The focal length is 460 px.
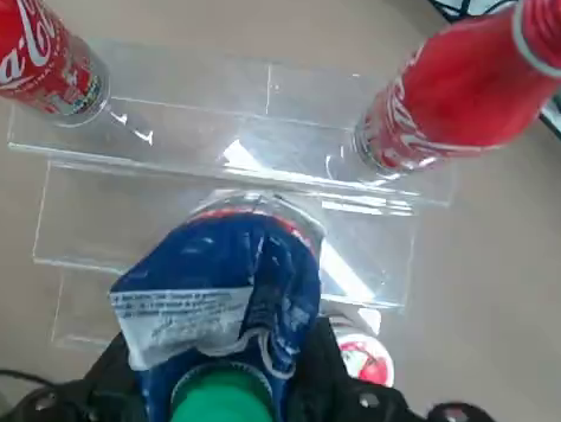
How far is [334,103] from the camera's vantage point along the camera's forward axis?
0.29 m

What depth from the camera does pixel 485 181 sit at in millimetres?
447

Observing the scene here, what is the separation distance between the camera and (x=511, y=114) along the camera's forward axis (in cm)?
15.4

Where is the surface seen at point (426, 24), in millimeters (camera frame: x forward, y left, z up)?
(447, -143, 183)

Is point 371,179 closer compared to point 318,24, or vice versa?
point 371,179

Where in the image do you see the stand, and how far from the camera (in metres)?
(217, 172), 0.289 metres

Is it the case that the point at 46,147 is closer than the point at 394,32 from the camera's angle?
Yes

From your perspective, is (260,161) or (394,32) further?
(394,32)

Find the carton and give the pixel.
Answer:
[219, 302]

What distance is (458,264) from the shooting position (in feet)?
1.46

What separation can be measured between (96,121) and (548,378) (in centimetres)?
45.9

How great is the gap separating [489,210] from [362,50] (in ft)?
0.64

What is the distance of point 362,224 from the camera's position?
1.444 feet

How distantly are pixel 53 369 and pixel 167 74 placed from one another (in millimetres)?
315

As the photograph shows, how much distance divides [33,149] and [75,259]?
17.5cm

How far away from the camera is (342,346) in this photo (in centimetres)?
32.8

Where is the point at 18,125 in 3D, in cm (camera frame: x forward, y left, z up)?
(27.9, 16.6, 5.4)

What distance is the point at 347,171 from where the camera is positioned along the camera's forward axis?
0.958ft

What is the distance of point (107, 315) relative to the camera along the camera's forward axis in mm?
432
